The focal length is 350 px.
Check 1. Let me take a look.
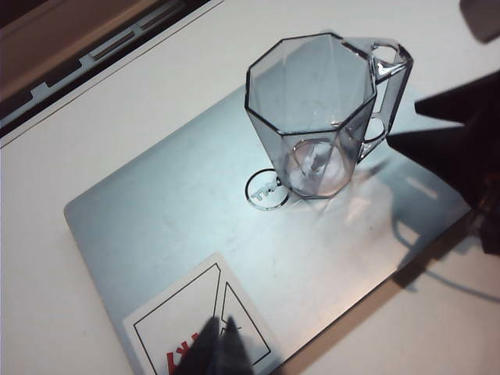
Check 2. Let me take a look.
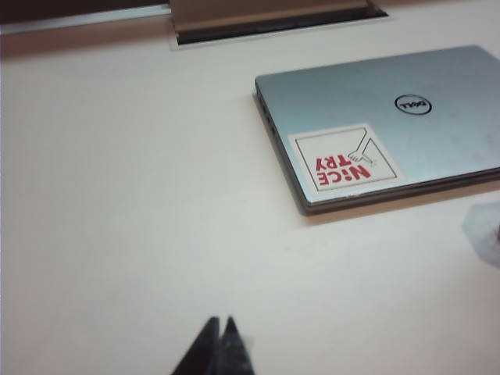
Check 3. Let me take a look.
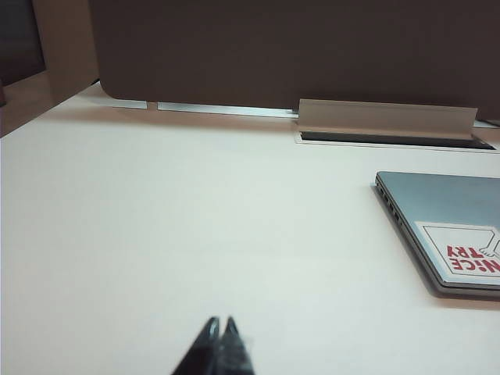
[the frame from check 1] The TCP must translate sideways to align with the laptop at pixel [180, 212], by 5.8 cm to the left.
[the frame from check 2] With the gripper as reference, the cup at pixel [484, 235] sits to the right.
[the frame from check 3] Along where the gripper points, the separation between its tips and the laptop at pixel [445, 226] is 26.3 cm.
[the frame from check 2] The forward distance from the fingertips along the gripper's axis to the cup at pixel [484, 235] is 18.5 cm.
